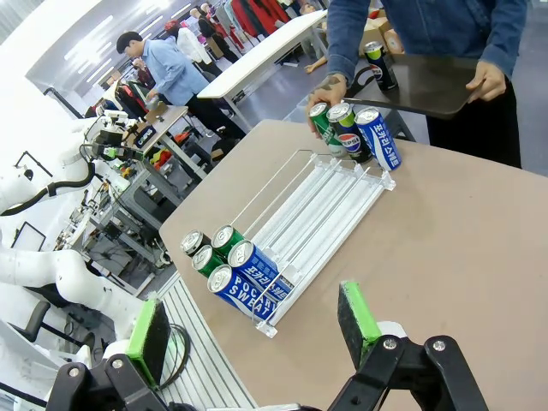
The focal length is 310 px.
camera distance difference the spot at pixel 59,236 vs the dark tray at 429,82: 1.49 metres
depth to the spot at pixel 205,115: 2.43 metres
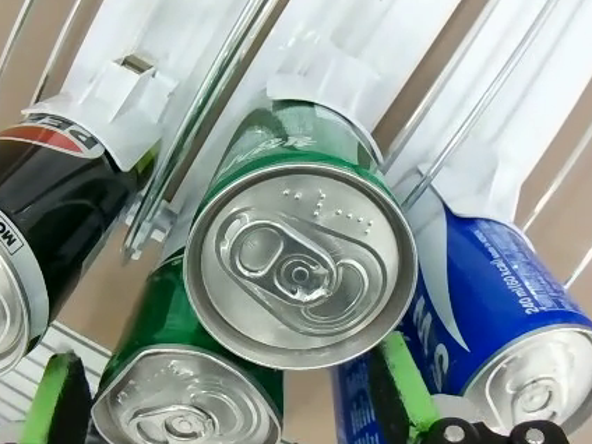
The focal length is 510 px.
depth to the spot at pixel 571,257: 0.27 metres
